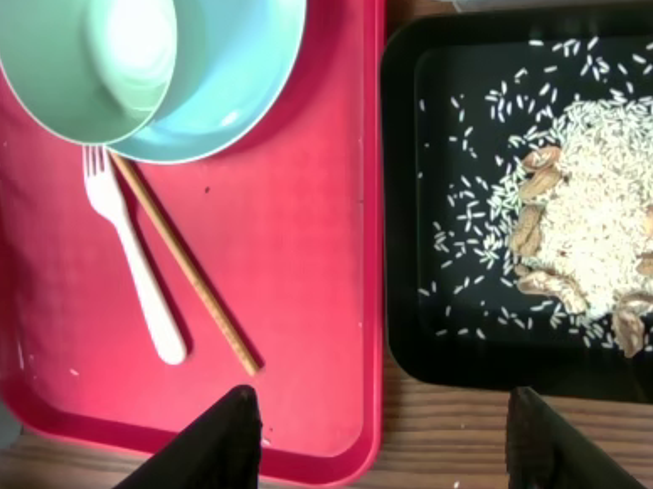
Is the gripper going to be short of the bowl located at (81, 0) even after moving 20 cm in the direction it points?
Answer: Yes.
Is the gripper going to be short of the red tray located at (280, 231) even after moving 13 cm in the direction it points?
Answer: Yes.
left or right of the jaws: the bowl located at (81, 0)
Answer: Left.
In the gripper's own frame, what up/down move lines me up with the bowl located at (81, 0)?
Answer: Up 5.2 cm.
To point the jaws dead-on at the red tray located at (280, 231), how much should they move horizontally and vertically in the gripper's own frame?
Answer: Left 6.4 cm; down 7.8 cm.
